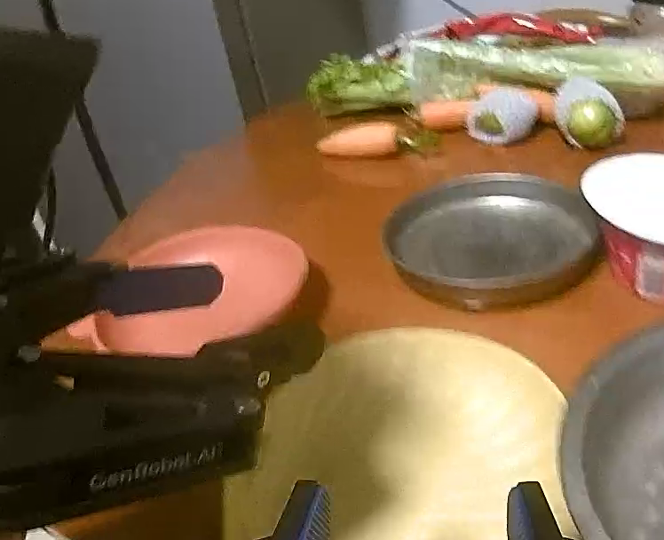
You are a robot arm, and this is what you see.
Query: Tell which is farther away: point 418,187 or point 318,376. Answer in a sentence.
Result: Ranking point 418,187 and point 318,376 by depth, the farther comes out as point 418,187.
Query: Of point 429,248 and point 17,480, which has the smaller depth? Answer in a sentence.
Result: Between point 429,248 and point 17,480, the one that comes first in depth is point 17,480.
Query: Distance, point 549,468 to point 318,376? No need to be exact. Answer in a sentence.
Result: From point 549,468 to point 318,376 it is 11 cm.
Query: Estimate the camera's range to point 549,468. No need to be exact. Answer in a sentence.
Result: Point 549,468 is at a depth of 19 cm.
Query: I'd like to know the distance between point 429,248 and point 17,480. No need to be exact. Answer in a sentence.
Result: Point 17,480 lies at a distance from point 429,248 of about 30 cm.
